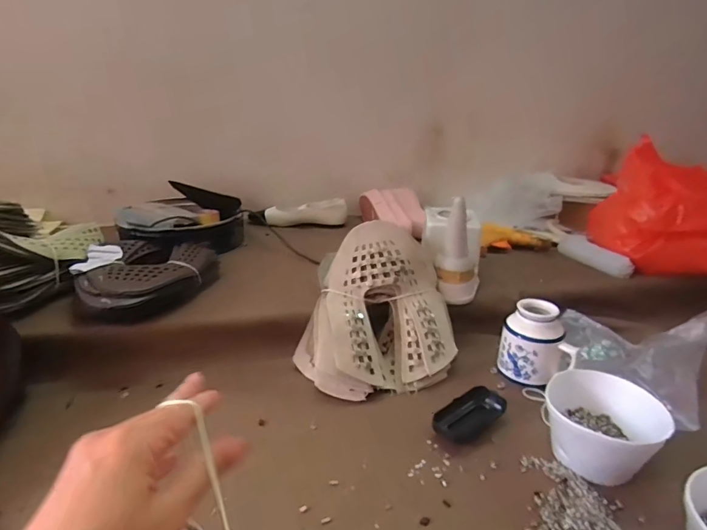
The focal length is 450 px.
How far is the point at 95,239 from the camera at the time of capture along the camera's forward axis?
2.626 ft

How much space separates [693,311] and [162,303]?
96.1 cm

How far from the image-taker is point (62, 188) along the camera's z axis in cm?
112.9

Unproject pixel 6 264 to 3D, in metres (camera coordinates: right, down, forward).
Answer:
(-0.508, 0.000, 0.656)

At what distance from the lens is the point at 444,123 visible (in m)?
1.259

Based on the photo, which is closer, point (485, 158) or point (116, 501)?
point (116, 501)

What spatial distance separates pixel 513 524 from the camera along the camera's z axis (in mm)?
462

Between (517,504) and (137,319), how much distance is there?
0.589 metres

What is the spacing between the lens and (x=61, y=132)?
1162mm

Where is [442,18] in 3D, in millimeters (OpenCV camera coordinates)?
(228, -631, 1147)

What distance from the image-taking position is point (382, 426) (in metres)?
0.589

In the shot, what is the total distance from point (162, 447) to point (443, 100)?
3.915ft

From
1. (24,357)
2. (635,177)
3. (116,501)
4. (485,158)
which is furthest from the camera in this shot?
(485,158)

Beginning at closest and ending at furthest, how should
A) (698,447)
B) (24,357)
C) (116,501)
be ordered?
1. (116,501)
2. (698,447)
3. (24,357)

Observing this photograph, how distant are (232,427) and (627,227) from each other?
32.95 inches

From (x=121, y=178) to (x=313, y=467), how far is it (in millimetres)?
1039

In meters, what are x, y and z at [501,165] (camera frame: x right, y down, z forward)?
(0.399, -0.269, 1.207)

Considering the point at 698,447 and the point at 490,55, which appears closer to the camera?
the point at 698,447

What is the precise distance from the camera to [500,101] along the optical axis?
3.731 ft

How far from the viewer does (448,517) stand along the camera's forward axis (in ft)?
1.537

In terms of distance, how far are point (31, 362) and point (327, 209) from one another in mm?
689

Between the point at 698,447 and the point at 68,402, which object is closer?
the point at 698,447

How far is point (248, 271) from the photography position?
2.796 feet
